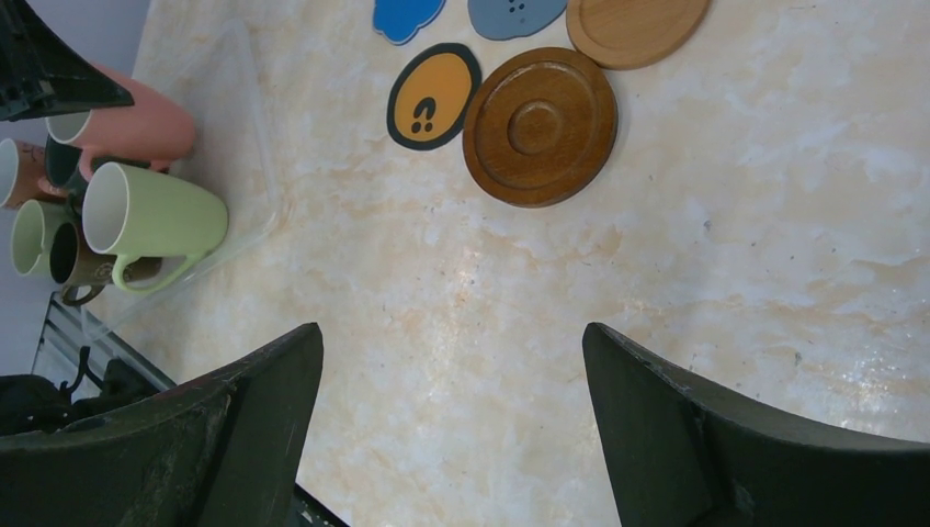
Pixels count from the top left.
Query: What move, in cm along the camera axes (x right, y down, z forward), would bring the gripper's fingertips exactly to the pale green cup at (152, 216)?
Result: [-27.5, -6.5, 27.1]
